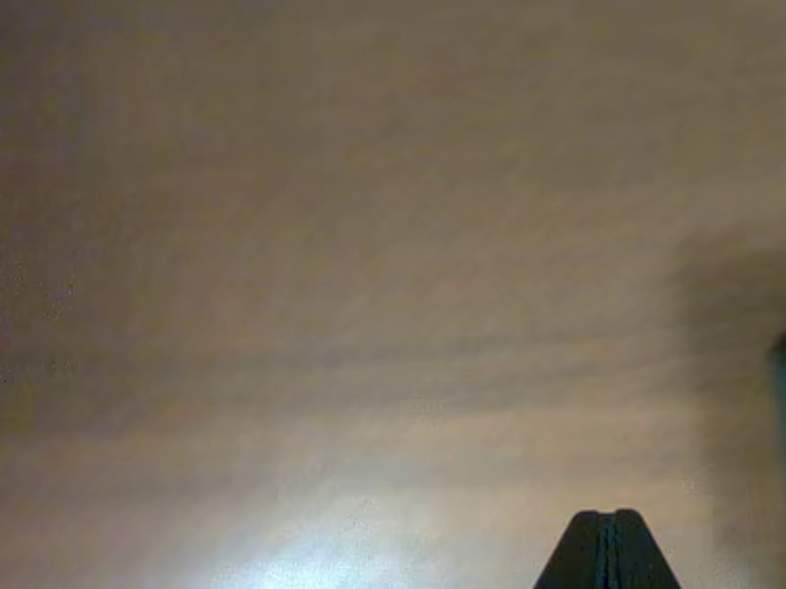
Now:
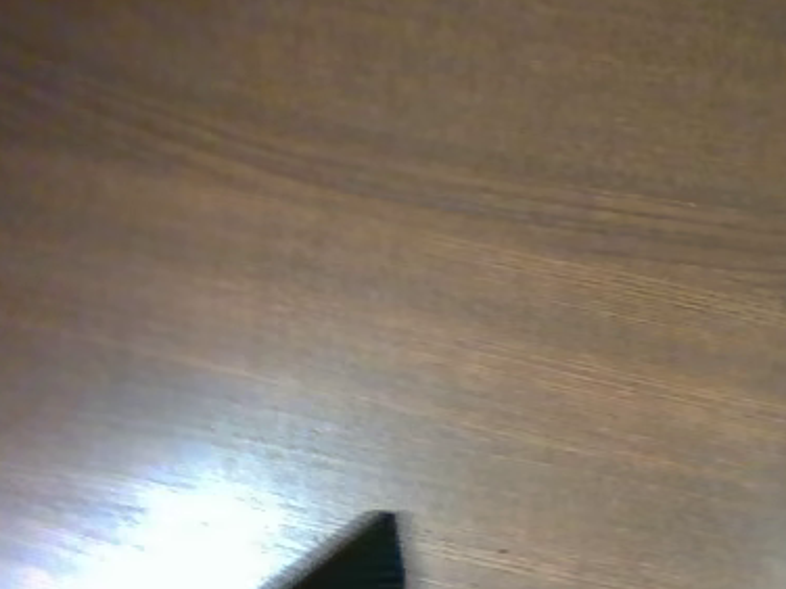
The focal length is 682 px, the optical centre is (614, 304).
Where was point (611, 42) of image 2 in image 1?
[454, 230]
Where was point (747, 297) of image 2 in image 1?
[623, 406]
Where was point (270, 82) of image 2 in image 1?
[188, 335]
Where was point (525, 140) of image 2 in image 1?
[408, 328]
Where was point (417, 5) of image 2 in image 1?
[288, 241]
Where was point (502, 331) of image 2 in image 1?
[435, 486]
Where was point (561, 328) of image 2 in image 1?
[481, 471]
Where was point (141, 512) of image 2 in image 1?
out of view
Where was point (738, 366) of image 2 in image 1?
[633, 463]
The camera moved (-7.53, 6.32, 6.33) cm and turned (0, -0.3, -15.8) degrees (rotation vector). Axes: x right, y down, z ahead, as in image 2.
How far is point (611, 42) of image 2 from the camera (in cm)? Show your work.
Match in image 1: (454, 230)
Lens distortion: small
Corrected for the turn = (454, 230) rotated by (0, 0.3, 15.8) degrees = (484, 190)
Shift in y = 190 - 42 = 148 px
Pixels from centre = 190 - 304 = -114 px
Depth = (focal length × move down - pixels from centre × move ahead) / shift = (682 × 6.32 - (-114) × 6.33) / 148 = (4310.24 - (-721.62)) / 148 = 5031.86 / 148 = 34.0 cm
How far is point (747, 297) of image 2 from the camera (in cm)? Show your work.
Match in image 1: (623, 406)
Lens distortion: small
Corrected for the turn = (623, 406) rotated by (0, 0.3, 15.8) degrees = (598, 405)
Shift in x = 598 - 747 = -149 px
Pixels from centre = 598 - 614 = -16 px
Depth = (focal length × move right - pixels from centre × move ahead) / shift = (682 × (-7.53) - (-16) × 6.33) / (-149) = (-5135.46 - (-101.28)) / (-149) = -5034.18 / (-149) = 33.8 cm
